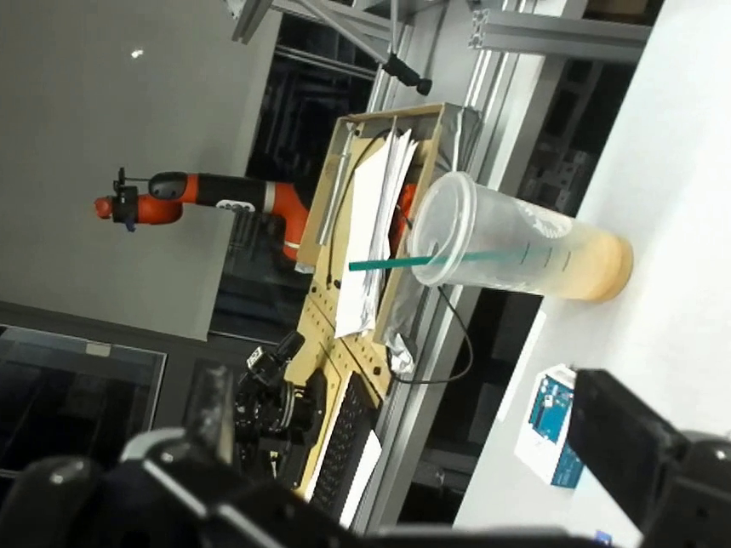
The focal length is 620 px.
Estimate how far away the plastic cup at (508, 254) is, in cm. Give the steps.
Physical span ~ 18.8 cm
Edges: (415, 217), (612, 297)
Span in the image = sqrt((612 - 415)**2 + (297 - 217)**2) = 213 px
Distance from the camera = focal length * physical span / span in the image = 620 * 18.8 / 213 = 54.7 cm
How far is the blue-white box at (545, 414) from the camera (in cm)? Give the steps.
Physical span ~ 10.3 cm
Edges: (541, 372), (552, 485)
Span in the image = sqrt((552 - 541)**2 + (485 - 372)**2) = 114 px
Distance from the camera = focal length * physical span / span in the image = 620 * 10.3 / 114 = 56.0 cm
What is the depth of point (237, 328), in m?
2.583
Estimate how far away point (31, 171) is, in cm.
213.7
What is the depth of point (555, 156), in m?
1.690
